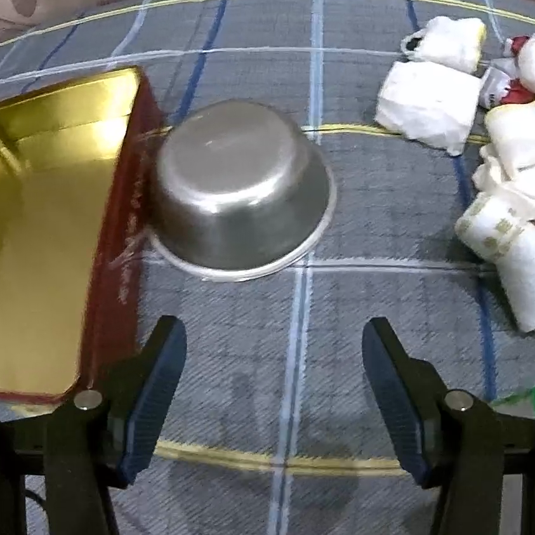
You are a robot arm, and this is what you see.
The steel bowl is roughly 11.0 centimeters across.
The estimated depth of the grey checked cloth from the camera is 14.8 centimeters.
The steel bowl lies at roughly 20.1 centimeters from the camera.
